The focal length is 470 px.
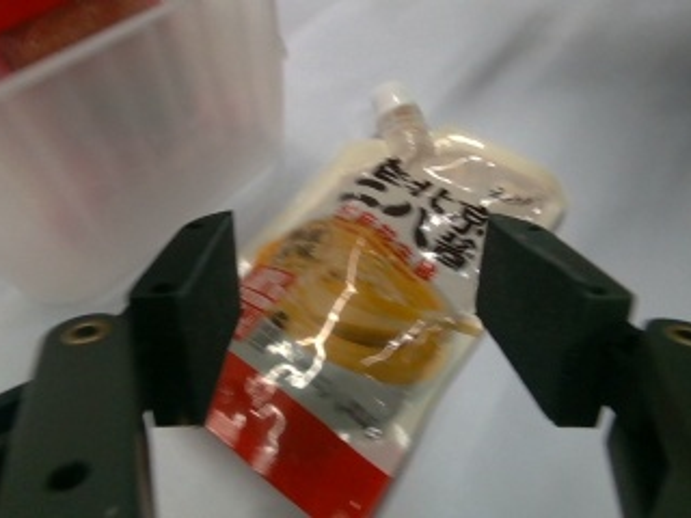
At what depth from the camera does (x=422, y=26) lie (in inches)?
11.58

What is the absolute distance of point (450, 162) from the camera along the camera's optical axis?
0.675ft

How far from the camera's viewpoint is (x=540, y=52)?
274mm

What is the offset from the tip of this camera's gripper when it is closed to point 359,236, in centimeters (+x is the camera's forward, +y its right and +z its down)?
(5.8, -0.1, -1.0)

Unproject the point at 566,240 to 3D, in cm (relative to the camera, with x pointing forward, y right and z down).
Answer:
(19.3, 9.0, -0.7)

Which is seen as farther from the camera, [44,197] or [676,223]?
[676,223]

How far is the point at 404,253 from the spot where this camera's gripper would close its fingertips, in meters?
0.063

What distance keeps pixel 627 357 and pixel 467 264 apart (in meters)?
0.099

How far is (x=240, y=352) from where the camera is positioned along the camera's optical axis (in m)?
0.146

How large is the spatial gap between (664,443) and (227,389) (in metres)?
0.112

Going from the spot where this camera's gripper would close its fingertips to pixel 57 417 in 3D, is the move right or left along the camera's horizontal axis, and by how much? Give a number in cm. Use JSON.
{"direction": "left", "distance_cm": 4.2}

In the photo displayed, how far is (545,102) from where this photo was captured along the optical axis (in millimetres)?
247

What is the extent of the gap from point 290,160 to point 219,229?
0.131 metres

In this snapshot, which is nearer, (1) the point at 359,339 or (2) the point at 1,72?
(1) the point at 359,339

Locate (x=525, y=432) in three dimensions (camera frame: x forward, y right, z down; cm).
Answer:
(14.8, 5.6, 5.5)

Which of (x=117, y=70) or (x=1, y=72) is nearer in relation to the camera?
(x=117, y=70)

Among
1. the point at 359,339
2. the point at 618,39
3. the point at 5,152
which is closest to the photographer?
the point at 5,152

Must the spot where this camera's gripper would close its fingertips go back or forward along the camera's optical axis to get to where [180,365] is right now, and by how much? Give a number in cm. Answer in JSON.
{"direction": "back", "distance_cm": 3.4}

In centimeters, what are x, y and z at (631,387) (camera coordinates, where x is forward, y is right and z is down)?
(7.4, 4.4, 2.0)

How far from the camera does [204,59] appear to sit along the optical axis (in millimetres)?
152

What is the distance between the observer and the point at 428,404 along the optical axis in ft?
0.499

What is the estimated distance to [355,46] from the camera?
28.3 centimetres

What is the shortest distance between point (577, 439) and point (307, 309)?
0.306 ft

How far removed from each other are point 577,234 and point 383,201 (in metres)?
0.083

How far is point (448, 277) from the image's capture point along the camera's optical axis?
0.170 metres

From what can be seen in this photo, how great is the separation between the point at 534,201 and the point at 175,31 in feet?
0.474

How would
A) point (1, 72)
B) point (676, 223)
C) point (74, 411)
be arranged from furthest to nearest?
1. point (1, 72)
2. point (676, 223)
3. point (74, 411)
